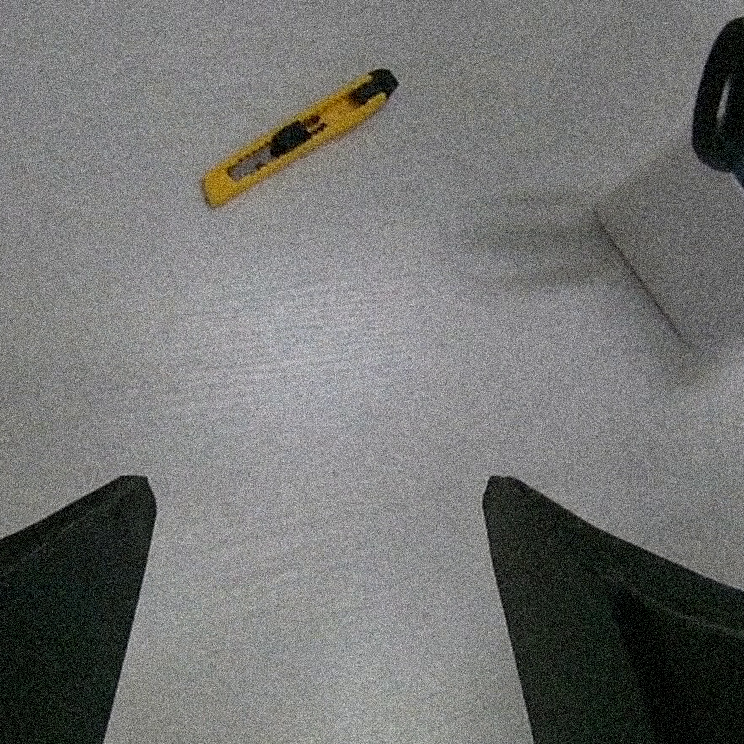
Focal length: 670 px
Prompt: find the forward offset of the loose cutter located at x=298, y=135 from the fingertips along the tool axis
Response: ~7.1 in

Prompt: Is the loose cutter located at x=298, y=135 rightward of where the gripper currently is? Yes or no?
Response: no

